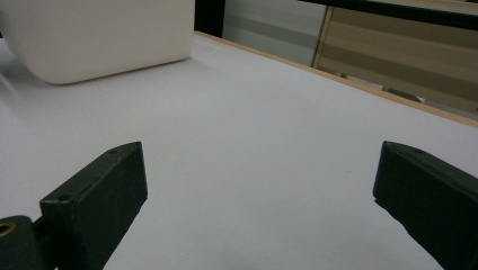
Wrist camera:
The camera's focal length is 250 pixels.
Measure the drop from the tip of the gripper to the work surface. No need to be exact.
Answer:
The tips are 8 centimetres up.
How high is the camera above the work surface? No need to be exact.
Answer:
The camera is at 15 centimetres.
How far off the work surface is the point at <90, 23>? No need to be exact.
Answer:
Its height is 8 centimetres.
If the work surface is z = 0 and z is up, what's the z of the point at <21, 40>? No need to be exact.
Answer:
It's 6 centimetres up.
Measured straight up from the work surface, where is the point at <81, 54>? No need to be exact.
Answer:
It's 4 centimetres up.
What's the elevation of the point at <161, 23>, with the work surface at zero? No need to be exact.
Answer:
It's 7 centimetres up.
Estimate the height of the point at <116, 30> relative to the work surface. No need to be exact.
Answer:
Its height is 7 centimetres.
